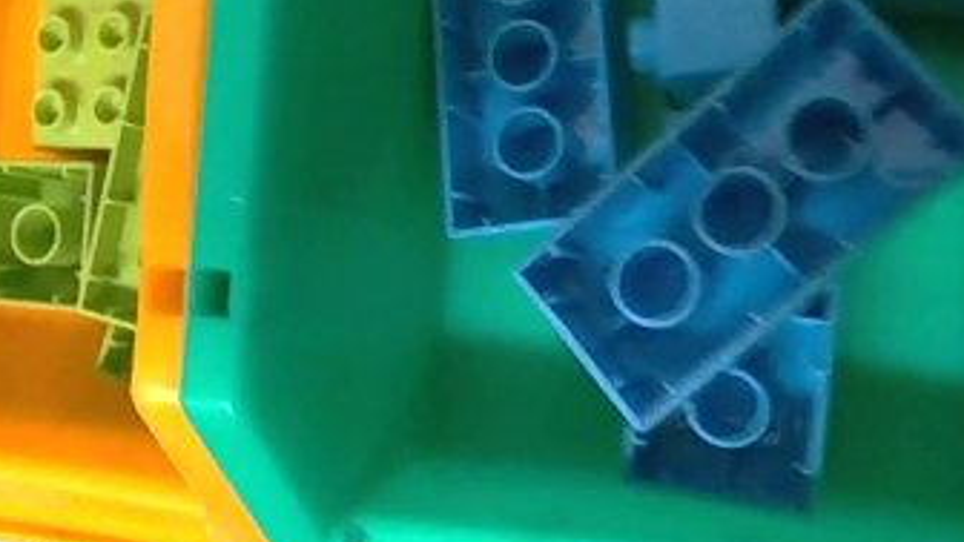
If this photo were mirrored side-to-side, on which side of centre would the blue brick at (718, 233) be: right or left? Left
For the slowest grab of the blue brick at (718, 233), should the gripper parked at the left or right edge of the picture be used? Left
